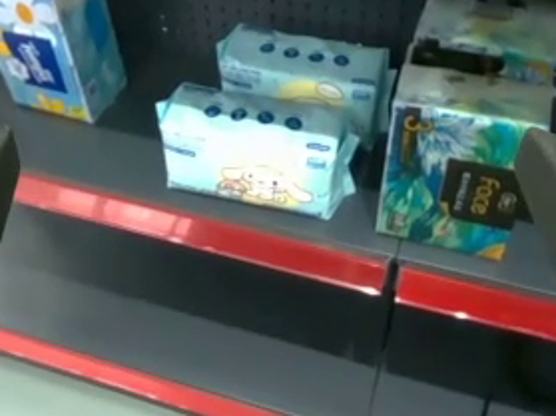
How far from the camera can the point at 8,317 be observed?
109.2 cm

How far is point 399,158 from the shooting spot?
2.061 feet

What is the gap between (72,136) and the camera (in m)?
0.83

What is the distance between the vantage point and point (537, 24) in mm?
649

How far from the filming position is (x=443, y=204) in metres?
0.66

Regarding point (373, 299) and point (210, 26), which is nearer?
point (210, 26)

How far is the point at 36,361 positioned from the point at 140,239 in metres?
0.27

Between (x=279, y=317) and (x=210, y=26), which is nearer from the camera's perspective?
(x=210, y=26)

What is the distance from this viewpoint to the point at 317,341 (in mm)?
1042

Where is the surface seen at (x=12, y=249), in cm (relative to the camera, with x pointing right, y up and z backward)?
(-49.1, -7.8, -118.1)

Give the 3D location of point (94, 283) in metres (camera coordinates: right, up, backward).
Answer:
(-0.321, -0.132, -1.129)

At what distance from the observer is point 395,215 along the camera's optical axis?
0.69 m

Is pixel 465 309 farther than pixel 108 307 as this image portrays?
No

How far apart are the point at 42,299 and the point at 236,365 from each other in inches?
14.29

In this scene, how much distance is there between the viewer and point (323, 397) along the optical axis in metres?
0.99

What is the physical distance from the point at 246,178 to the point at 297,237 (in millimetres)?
85

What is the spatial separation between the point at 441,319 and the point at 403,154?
50.4 cm

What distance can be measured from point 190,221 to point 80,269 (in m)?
0.49

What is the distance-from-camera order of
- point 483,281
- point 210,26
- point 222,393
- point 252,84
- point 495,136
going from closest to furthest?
point 495,136 < point 483,281 < point 252,84 < point 210,26 < point 222,393

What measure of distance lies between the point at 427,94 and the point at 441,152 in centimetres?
6.0

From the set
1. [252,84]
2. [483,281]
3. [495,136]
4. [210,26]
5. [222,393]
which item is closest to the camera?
[495,136]

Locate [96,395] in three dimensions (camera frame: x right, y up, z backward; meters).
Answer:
(-0.314, -0.323, -1.123)

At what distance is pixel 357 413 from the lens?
38.22 inches
